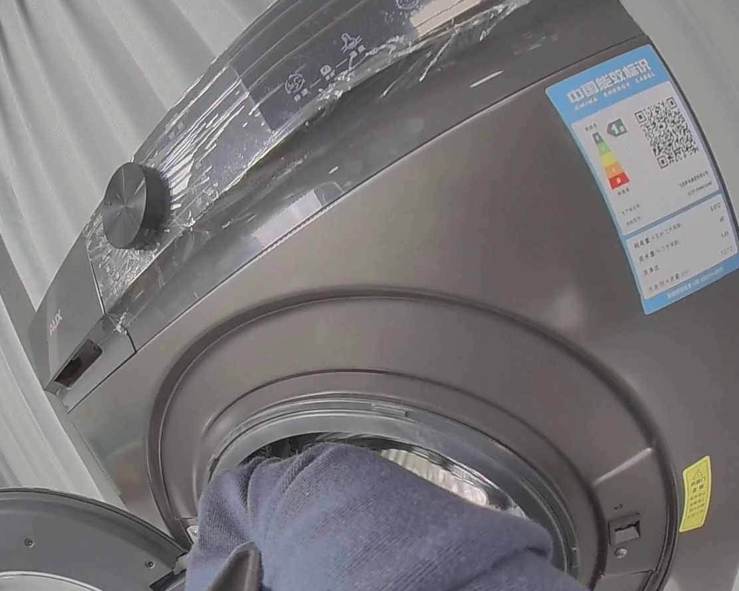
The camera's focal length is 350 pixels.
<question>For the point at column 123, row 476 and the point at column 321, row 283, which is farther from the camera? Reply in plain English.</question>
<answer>Comparing how far the point at column 123, row 476 and the point at column 321, row 283 are from the camera, the farther is the point at column 123, row 476.</answer>
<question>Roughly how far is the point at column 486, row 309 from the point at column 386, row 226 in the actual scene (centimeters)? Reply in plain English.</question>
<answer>distance from the point at column 486, row 309 to the point at column 386, row 226 is roughly 6.3 centimeters</answer>
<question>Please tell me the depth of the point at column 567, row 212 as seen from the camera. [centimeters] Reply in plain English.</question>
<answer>From the viewpoint of this photo, the point at column 567, row 212 is 15.4 centimeters away.</answer>
